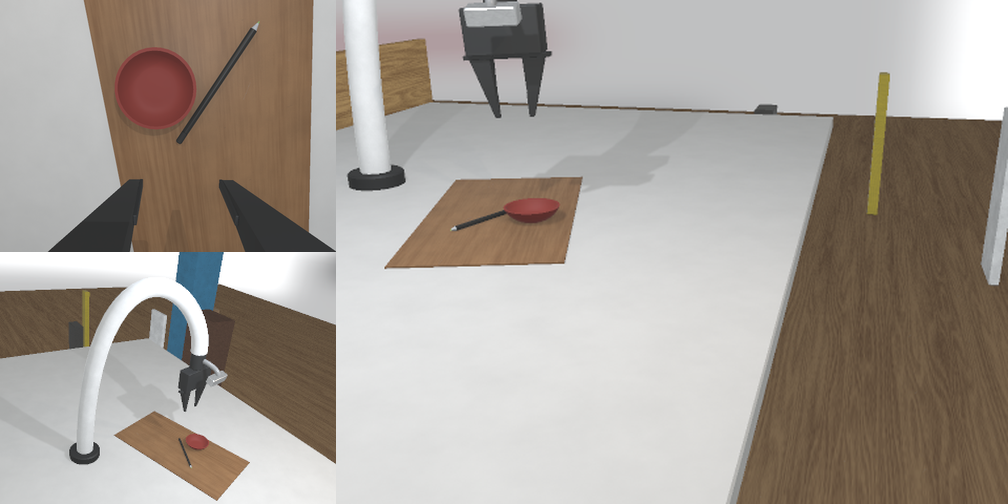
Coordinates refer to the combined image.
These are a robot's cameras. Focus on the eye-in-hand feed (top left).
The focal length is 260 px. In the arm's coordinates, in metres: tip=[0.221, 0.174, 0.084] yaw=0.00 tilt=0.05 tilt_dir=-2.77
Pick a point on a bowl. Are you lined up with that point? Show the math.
Bowl: at (155, 88)
Going straight down, the gripper lands at: (178, 119)
Error right in the picture ≈ -0.025 m
Error up in the picture ≈ 0.033 m
Picture right, in the arm's axes = (cos(yaw), sin(yaw)) = (cos(0.00), sin(0.00)) = (1.000, 0.000)
Picture up, in the arm's axes = (-sin(yaw), cos(yaw)) = (0.000, 1.000)
Move = error right × picture right + error up × picture up = -0.025 × (1.000, 0.000) + 0.033 × (0.000, 1.000) = (-0.025, 0.033) m
New position = tip + move = (0.221, 0.174) + (-0.025, 0.033) = (0.196, 0.207) m
Length of the move = √((-0.025)² + 0.033²) = 0.041 m
Lined up (within 0.02 m)? 0.041 ≥ 0.02, so no
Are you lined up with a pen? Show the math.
Pen: at (218, 83)
Going straight down, the gripper lands at: (178, 119)
Error right in the picture ≈ 0.038 m
Error up in the picture ≈ 0.040 m
Picture right, in the arm's axes = (cos(yaw), sin(yaw)) = (cos(0.00), sin(0.00)) = (1.000, 0.000)
Picture up, in the arm's axes = (-sin(yaw), cos(yaw)) = (0.000, 1.000)
Move = error right × picture right + error up × picture up = 0.038 × (1.000, 0.000) + 0.040 × (0.000, 1.000) = (0.038, 0.040) m
New position = tip + move = (0.221, 0.174) + (0.038, 0.040) = (0.259, 0.214) m
Length of the move = √(0.038² + 0.040²) = 0.055 m
Lined up (within 0.02 m)? 0.055 ≥ 0.02, so no
